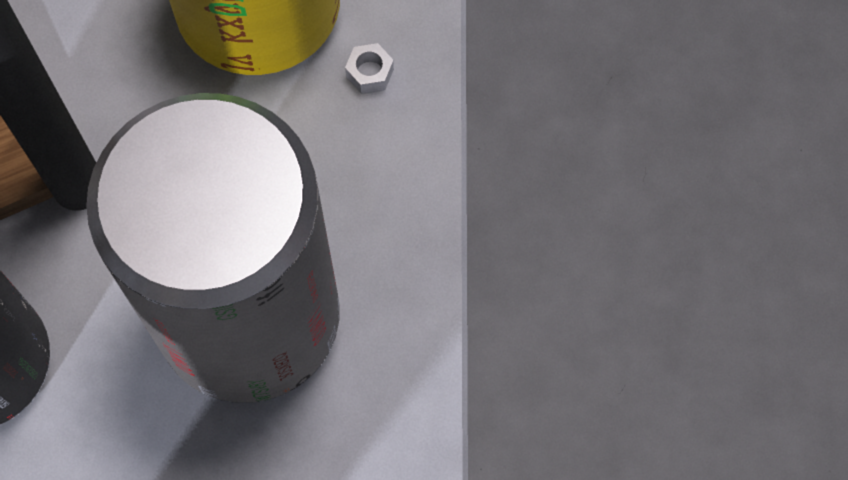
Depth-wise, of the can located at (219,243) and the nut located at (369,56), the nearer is the can.
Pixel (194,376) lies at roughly 0.490 m from the camera.
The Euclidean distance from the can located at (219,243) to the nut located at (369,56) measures 0.170 m.
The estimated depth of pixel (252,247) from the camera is 0.408 m.
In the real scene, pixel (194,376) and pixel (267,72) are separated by 0.128 m, point to point.
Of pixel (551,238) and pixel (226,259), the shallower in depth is pixel (226,259).
